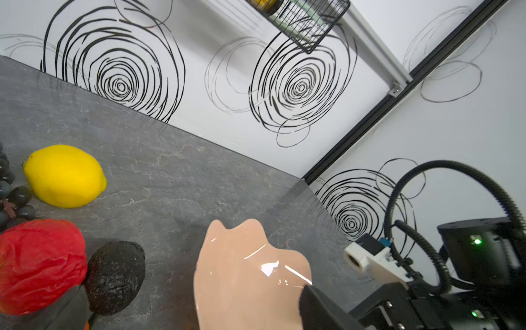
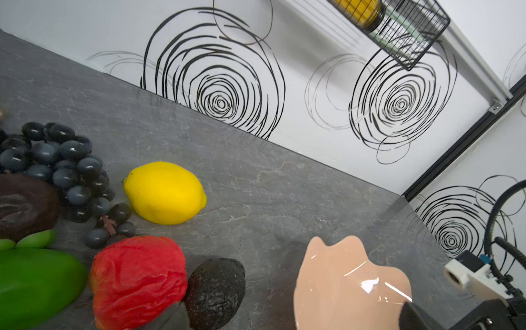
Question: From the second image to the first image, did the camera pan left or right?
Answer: right

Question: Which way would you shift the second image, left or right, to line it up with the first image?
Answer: left

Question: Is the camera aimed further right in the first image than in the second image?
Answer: yes

